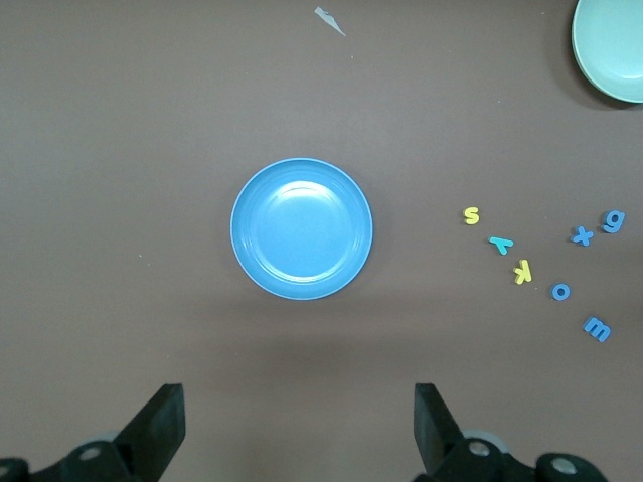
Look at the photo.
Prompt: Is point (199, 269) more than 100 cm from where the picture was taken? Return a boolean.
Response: false

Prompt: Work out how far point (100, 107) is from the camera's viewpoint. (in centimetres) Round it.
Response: 56

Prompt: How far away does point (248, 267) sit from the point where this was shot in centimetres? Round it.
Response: 55

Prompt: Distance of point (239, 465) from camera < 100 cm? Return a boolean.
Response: true

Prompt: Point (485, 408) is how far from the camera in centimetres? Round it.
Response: 59

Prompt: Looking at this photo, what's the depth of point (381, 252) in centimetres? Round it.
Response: 57

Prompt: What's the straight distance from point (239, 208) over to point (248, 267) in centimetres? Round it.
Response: 8

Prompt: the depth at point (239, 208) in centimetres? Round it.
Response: 55

